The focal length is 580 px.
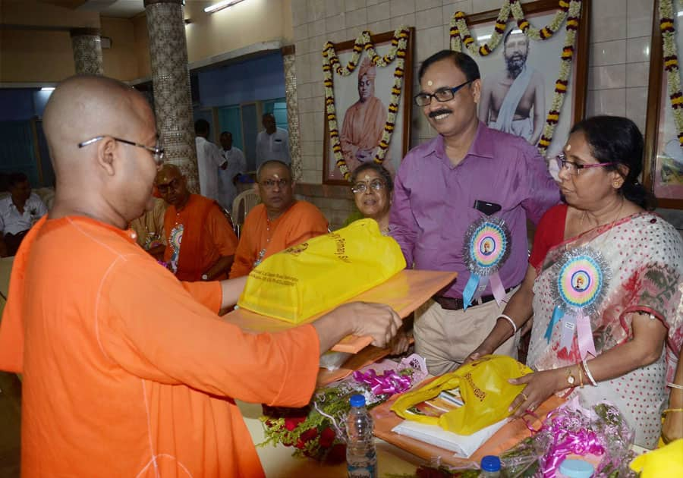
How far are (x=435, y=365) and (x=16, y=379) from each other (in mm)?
3686

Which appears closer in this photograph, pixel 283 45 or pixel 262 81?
pixel 283 45

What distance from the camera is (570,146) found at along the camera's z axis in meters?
2.14

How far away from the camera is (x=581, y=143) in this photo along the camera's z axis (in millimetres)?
2107

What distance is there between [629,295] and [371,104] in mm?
4075

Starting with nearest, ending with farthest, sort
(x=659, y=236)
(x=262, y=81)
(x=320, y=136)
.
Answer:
(x=659, y=236)
(x=320, y=136)
(x=262, y=81)

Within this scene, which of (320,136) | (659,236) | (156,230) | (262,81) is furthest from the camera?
(262,81)

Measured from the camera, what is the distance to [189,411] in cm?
136

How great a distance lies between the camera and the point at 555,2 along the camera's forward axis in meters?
4.09

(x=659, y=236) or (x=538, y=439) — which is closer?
(x=538, y=439)

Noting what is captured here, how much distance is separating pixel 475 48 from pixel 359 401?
3671mm

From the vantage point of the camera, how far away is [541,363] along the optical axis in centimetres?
218

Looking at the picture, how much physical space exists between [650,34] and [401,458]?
336cm

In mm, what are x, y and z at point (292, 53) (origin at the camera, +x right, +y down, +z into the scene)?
(-687, -2603, 8070)

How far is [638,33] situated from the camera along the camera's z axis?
380 cm

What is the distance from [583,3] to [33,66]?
41.9 feet

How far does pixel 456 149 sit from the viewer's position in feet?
9.07

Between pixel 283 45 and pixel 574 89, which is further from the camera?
pixel 283 45

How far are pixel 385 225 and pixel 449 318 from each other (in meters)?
0.85

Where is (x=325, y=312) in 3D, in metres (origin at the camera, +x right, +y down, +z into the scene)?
(-0.04, 0.21, 1.63)

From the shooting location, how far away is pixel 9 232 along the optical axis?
7.18 meters

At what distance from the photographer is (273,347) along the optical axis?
123cm

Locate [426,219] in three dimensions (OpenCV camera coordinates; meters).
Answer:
(0.41, -0.09, 2.80)
